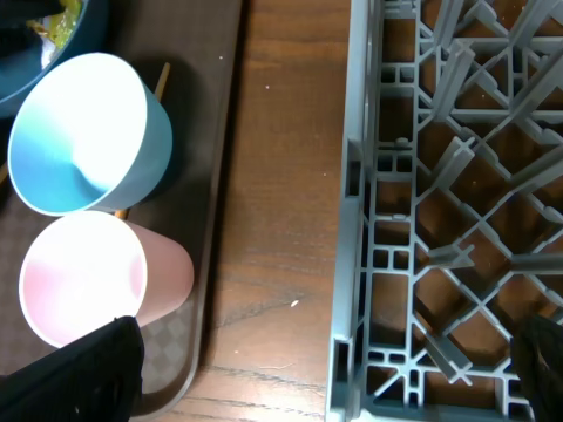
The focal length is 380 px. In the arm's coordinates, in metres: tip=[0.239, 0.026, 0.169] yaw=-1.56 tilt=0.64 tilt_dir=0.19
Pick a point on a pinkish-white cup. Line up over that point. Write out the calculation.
Pinkish-white cup: pixel (106, 271)
Spot straight below the gripper: (346, 320)
Gap right in the image: about -0.169 m
Gap up in the image: about 0.024 m
Image right, in the arm's axes = (cos(yaw), sin(yaw)) = (cos(-1.56), sin(-1.56)) = (0.011, -1.000)
Image up, in the arm's axes = (-sin(yaw), cos(yaw)) = (1.000, 0.011)
Move = gap right * image right + gap up * image up = -0.169 * (0.011, -1.000) + 0.024 * (1.000, 0.011) = (0.022, 0.169) m
Goal = tip + move = (0.239, 0.026) + (0.022, 0.169) = (0.261, 0.195) m
Length of the move = sqrt(0.022^2 + 0.169^2) = 0.170 m
Lined up already (within 0.02 m)? 0.170 >= 0.02, so no
